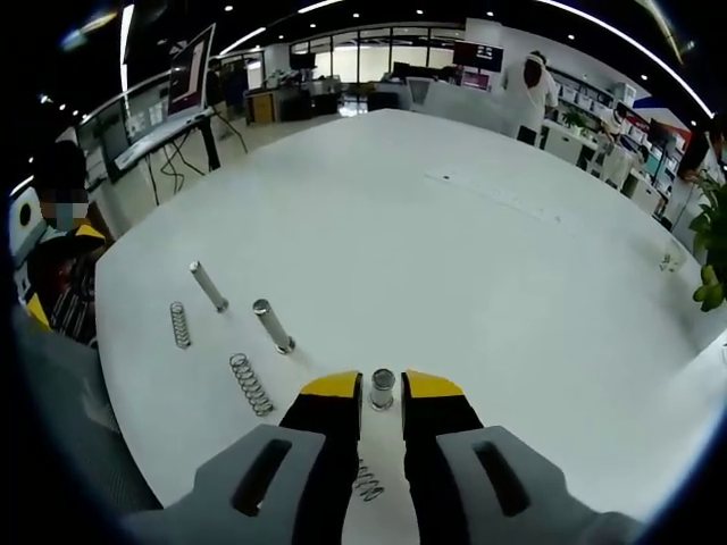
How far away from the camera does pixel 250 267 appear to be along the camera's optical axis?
244 mm

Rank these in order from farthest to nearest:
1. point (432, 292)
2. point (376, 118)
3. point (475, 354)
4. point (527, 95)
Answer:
1. point (527, 95)
2. point (376, 118)
3. point (432, 292)
4. point (475, 354)

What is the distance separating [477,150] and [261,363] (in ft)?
2.169

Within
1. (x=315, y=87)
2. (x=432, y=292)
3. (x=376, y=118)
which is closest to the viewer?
(x=432, y=292)

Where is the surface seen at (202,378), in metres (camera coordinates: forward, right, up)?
(0.152, -0.146, -0.095)

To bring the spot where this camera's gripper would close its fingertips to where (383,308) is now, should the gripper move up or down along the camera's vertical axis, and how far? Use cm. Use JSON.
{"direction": "up", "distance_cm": 2.6}

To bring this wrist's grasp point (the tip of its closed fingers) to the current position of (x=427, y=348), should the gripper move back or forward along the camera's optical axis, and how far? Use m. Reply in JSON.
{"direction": "forward", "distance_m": 0.057}

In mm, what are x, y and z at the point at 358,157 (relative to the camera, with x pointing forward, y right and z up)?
(462, -30, 230)

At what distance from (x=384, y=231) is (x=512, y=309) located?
0.170 metres

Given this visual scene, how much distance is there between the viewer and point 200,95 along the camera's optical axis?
0.347 metres

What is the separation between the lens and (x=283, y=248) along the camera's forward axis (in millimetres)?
265

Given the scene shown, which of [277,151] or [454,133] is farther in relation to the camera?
[454,133]

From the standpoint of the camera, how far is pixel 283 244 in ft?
0.886

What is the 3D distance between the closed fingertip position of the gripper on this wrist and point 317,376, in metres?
0.064

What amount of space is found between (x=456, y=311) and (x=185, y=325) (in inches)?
10.58

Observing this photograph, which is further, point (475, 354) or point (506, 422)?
point (475, 354)

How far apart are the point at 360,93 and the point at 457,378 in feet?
19.632

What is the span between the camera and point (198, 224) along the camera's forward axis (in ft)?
1.013

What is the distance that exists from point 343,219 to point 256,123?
17.844 ft

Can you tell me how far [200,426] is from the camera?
123 millimetres

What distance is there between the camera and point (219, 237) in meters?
0.282

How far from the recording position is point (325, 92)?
13.377ft

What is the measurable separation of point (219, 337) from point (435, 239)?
255 millimetres

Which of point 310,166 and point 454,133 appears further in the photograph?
point 454,133

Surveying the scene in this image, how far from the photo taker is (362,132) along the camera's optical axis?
615 mm

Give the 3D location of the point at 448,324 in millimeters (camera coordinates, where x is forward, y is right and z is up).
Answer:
(198, 65, -49)

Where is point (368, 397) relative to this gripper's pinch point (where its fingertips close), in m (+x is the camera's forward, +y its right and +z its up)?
(0.029, -0.007, -0.031)
